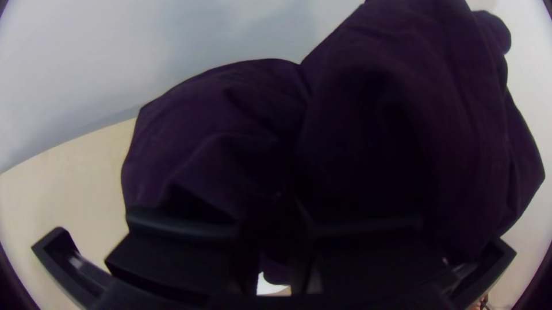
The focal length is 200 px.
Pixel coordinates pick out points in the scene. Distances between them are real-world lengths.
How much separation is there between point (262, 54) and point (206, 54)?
110 mm

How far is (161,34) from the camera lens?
0.779ft

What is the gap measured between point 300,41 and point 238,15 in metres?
0.146

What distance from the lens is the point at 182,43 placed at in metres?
0.269

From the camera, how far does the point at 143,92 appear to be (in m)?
0.303

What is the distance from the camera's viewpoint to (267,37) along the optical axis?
33.0 cm

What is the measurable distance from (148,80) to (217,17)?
0.165 metres

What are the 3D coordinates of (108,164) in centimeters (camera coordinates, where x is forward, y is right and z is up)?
(22.5, -26.5, -5.2)

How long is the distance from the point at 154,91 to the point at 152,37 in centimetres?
11.7

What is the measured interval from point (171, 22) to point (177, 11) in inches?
0.73

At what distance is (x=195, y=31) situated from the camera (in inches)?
10.33

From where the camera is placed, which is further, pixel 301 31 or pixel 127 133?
pixel 301 31

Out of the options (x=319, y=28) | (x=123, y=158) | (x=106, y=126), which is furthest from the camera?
(x=319, y=28)

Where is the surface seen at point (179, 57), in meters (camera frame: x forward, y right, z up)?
(0.287, -0.163, 0.125)

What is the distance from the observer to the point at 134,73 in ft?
0.864

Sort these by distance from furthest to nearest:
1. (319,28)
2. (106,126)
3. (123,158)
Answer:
1. (319,28)
2. (106,126)
3. (123,158)

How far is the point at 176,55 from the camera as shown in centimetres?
28.2

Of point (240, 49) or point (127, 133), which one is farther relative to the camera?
point (240, 49)

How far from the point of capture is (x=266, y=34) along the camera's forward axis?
12.81 inches

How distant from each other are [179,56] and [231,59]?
0.098m

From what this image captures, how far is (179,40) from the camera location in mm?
262

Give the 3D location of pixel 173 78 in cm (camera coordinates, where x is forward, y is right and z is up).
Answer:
(31.7, -18.7, 9.6)

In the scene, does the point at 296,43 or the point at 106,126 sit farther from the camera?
the point at 296,43
